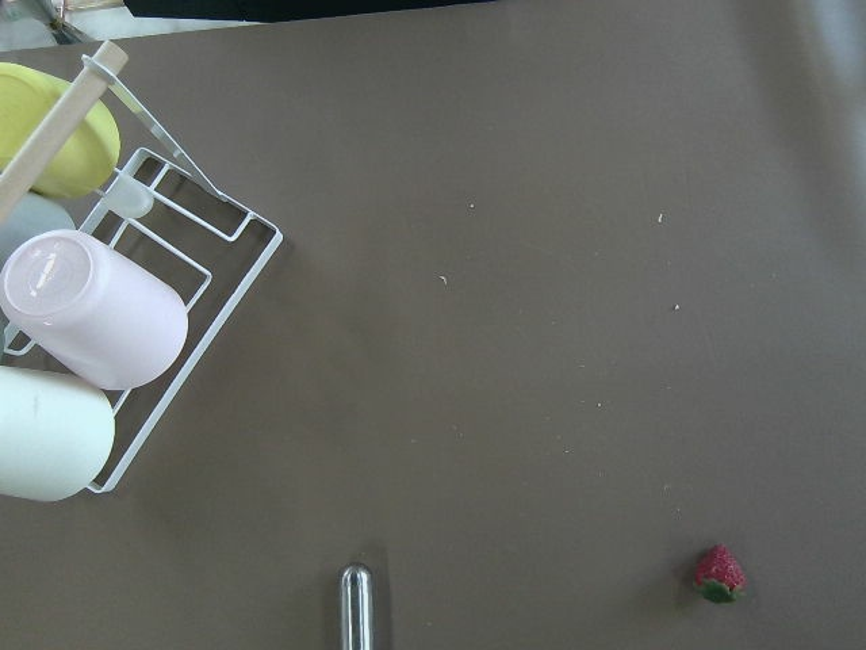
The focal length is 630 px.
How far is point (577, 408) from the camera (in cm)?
46.2
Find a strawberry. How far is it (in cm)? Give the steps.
Position in the image: (720, 578)
Edges: (702, 595), (737, 560)
Span in pixels = sqrt((737 - 702)**2 + (595 - 560)**2) = 49 px
Physical span ~ 3.4 cm
Distance = focal length * physical span / span in pixels = 630 * 3.4 / 49 = 43.7 cm
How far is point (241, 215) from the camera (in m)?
0.485
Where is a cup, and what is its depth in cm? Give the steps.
Position in the image: (100, 314)
Edges: (12, 255), (172, 362)
Span in pixels = sqrt((172 - 12)**2 + (362 - 255)**2) = 192 px
Physical span ~ 9.9 cm
Distance = focal length * physical span / span in pixels = 630 * 9.9 / 192 = 32.5 cm
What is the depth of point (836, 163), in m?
0.499
